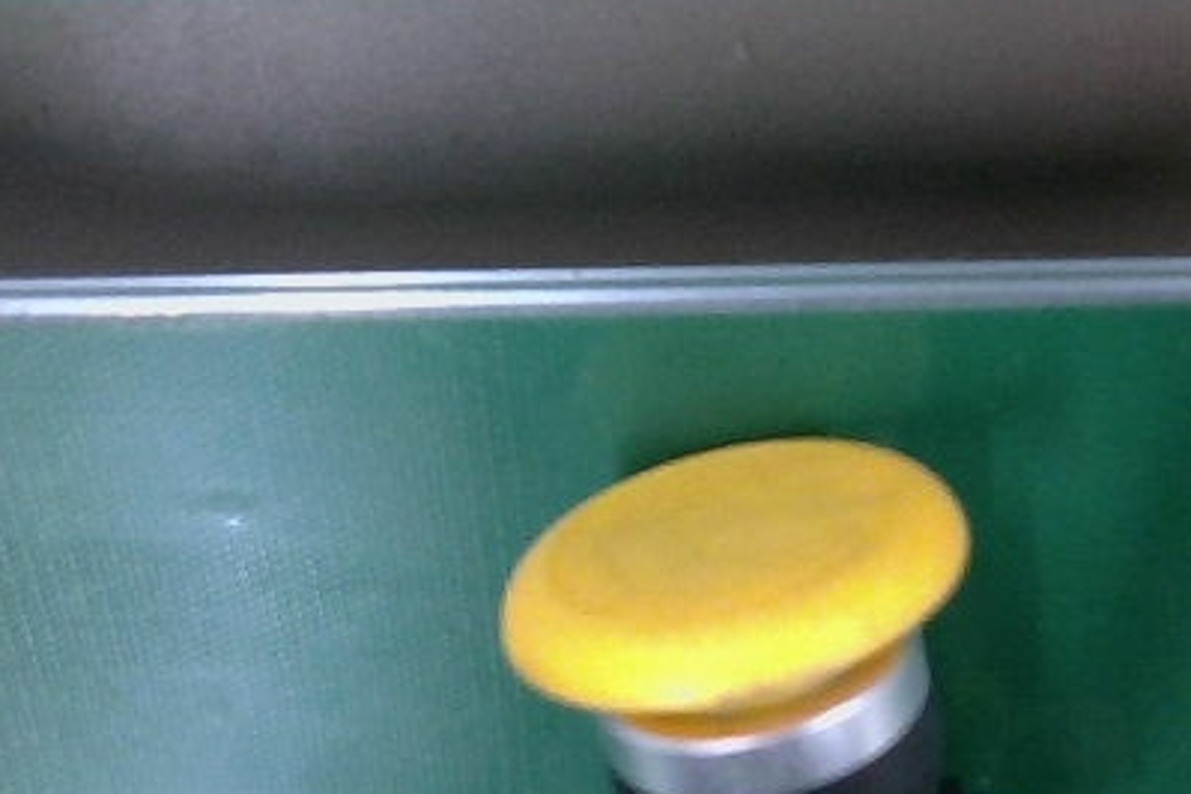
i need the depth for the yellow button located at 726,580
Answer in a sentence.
Relative to the camera, the yellow button located at 726,580 sits at a depth of 5 in.
